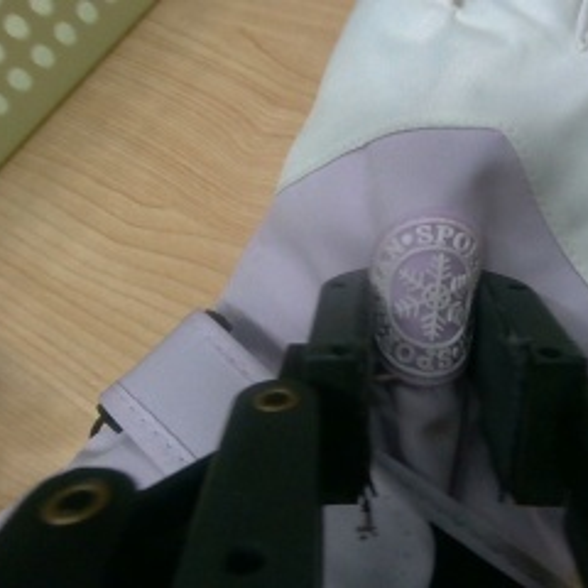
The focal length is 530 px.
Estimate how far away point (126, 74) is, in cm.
25.3
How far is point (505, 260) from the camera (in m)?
0.102
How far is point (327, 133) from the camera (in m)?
0.111
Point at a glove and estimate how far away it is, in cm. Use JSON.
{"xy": [576, 135], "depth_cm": 10.0}
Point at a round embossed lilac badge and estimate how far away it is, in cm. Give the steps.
Location: (425, 270)
Edge pixels: (425, 219), (425, 383)
Size in pixels = 383 − 219 = 164 px
Real size ≈ 2.9 cm
Depth = focal length × real size ÷ size in pixels = 530 × 2.9 ÷ 164 = 9.4 cm
